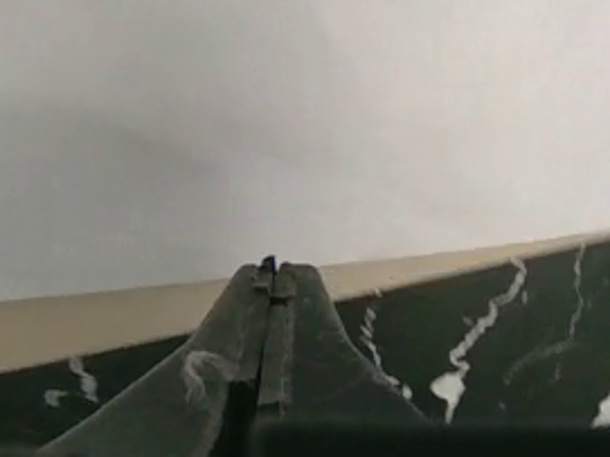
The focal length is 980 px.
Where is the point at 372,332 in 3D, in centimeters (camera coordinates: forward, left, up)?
(21.5, -1.5, -2.2)

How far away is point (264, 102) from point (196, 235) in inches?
1.24

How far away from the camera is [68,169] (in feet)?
0.627

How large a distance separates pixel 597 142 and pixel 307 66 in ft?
0.203

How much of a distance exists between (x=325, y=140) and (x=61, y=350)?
7.2cm

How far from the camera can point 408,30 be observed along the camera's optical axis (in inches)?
7.23

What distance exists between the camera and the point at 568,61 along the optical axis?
0.189m

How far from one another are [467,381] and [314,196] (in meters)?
0.059

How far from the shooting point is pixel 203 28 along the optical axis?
181 mm

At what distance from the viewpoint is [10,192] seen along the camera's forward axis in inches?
7.56

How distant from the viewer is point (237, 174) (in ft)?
0.637

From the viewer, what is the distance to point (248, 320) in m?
0.116

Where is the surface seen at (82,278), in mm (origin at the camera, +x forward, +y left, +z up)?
(202, 45, -10)

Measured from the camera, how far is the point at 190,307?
20.7cm

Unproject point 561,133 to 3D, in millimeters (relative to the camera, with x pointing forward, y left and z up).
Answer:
(196, -52, 19)

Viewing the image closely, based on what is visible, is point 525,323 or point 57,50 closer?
point 57,50

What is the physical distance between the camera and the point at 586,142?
0.647 feet

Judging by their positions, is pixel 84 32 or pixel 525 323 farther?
pixel 525 323

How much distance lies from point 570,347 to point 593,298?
0.013 metres

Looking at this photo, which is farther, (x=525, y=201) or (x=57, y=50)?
(x=525, y=201)

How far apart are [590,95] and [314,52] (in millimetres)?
56
